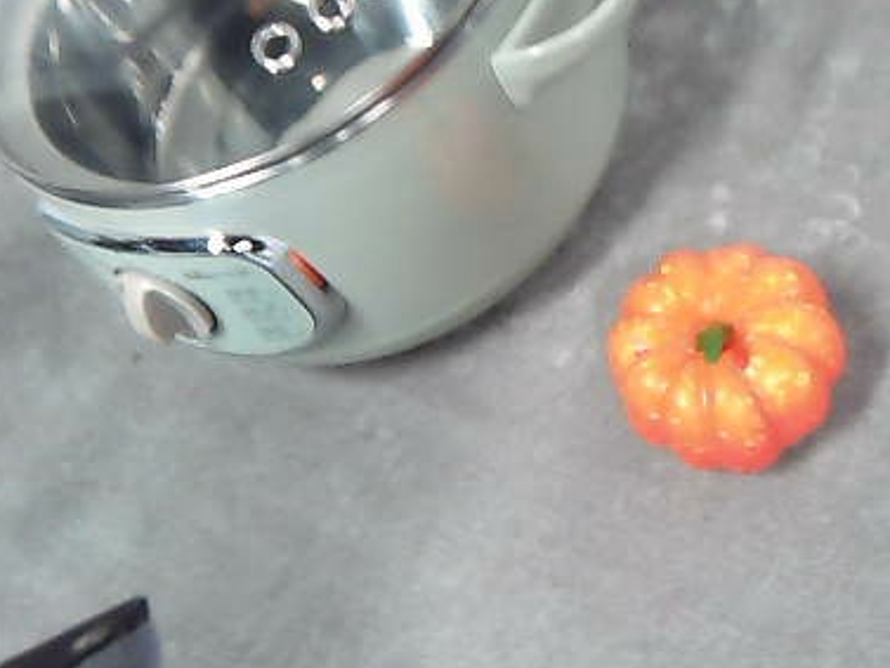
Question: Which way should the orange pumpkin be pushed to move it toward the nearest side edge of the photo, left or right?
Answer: Right.

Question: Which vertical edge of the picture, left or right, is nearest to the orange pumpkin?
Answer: Right.

